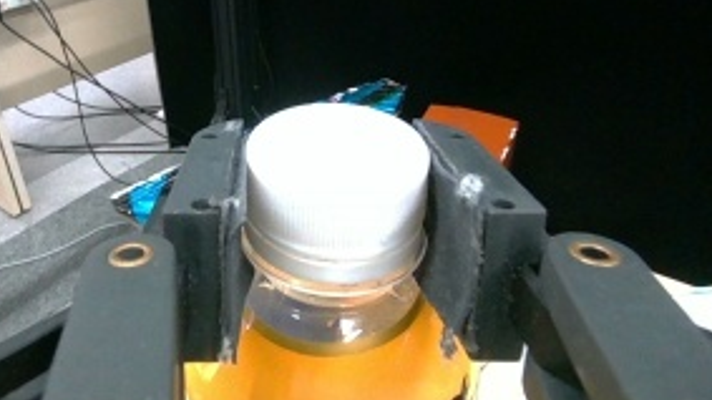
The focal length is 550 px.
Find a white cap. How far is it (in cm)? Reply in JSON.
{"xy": [338, 157], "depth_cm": 9.1}
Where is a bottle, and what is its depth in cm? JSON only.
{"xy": [340, 361], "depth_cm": 8.9}
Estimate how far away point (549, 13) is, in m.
0.97
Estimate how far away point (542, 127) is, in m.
1.06
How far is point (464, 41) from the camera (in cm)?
108.4
